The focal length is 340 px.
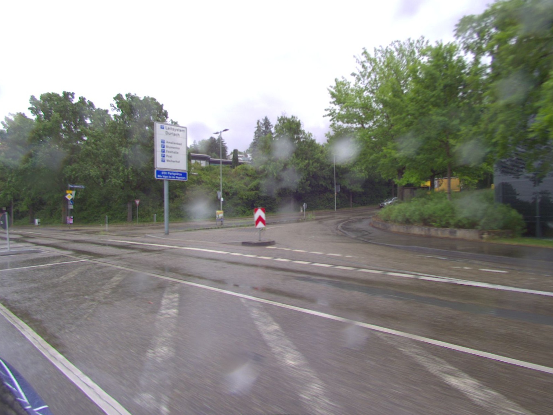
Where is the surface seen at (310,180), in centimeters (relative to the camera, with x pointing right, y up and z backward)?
(493, 374, -4892)

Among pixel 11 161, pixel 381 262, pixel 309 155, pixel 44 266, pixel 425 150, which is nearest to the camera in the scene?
pixel 381 262

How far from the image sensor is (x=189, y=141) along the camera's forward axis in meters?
20.1

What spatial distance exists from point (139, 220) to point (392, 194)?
138 feet

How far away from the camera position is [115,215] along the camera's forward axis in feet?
151

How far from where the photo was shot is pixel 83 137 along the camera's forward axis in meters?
43.4

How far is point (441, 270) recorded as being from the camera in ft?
25.9

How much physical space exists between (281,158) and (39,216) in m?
43.7

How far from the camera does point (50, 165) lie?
44.2 meters

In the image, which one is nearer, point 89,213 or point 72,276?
point 72,276

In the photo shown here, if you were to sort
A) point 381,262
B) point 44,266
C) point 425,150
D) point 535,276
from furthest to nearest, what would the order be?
point 425,150 > point 44,266 > point 381,262 > point 535,276

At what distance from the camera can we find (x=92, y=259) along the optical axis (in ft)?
37.6

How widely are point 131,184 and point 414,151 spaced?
37.9 m

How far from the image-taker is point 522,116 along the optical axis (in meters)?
11.0

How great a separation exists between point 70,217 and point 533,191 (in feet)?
183

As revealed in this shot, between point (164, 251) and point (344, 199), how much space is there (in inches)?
1744

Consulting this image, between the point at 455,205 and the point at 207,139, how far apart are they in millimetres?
13253

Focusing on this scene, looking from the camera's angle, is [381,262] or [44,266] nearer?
[381,262]

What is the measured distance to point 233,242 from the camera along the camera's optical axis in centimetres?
1412

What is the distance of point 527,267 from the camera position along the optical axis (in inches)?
337

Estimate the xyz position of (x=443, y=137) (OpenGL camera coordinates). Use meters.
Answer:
(7.65, 3.13, -15.54)

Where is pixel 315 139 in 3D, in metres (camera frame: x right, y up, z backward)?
(5.75, 9.71, -50.90)

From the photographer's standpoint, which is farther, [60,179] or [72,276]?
[60,179]
